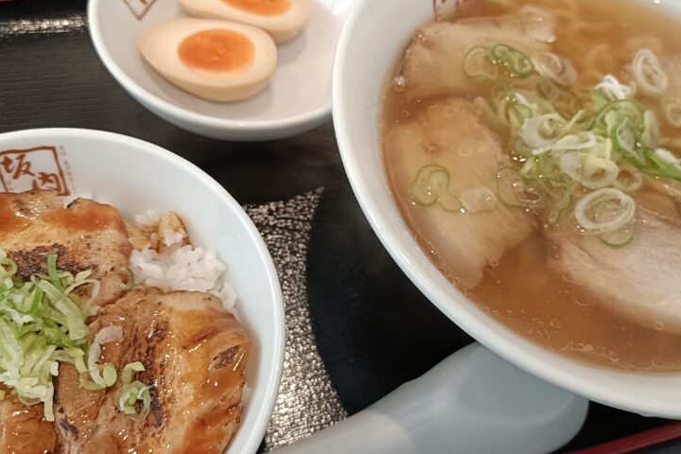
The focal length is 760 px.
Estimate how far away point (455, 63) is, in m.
0.263
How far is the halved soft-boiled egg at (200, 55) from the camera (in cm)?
31.2
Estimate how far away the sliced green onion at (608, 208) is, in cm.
24.1
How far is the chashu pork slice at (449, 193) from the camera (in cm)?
23.8
